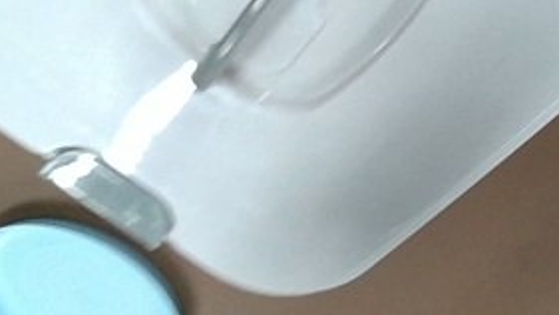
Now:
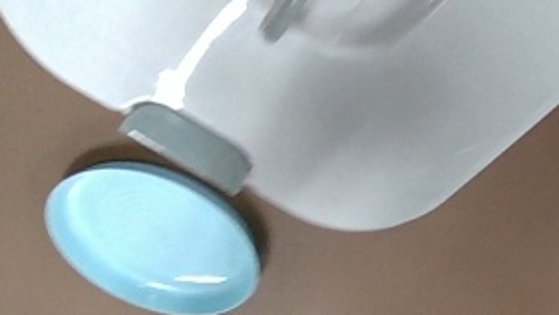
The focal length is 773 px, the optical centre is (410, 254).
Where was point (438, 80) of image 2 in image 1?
[365, 145]
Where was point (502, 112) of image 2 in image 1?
[426, 181]
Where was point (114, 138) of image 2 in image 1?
[41, 195]
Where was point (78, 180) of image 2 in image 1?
[0, 235]
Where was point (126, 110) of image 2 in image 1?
[48, 154]
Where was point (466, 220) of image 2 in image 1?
[396, 301]
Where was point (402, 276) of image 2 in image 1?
out of view
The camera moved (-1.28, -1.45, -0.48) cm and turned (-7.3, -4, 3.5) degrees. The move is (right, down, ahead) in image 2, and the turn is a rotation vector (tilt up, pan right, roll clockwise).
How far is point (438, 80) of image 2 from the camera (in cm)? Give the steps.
In image 1: (365, 145)
Lens distortion: small
Without the rotation = (365, 145) rotated by (7.3, 4, -3.5) degrees = (409, 44)
Shift in y = 44 - 80 = -36 px
Pixels from centre = 44 - 254 = -210 px
Depth = (focal length * move down - pixels from centre * move ahead) / shift = (773 * (-1.45) - (-210) * (-0.48)) / (-36) = (-1120.85 - 100.8) / (-36) = -1221.65 / (-36) = 33.9 cm
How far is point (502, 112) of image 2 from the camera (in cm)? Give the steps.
In image 1: (426, 181)
Lens distortion: small
Without the rotation = (426, 181) rotated by (7.3, 4, -3.5) degrees = (473, 77)
Shift in y = 77 - 112 = -35 px
Pixels from centre = 77 - 254 = -177 px
Depth = (focal length * move down - pixels from centre * move ahead) / shift = (773 * (-1.45) - (-177) * (-0.48)) / (-35) = (-1120.85 - 84.96) / (-35) = -1205.81 / (-35) = 34.5 cm
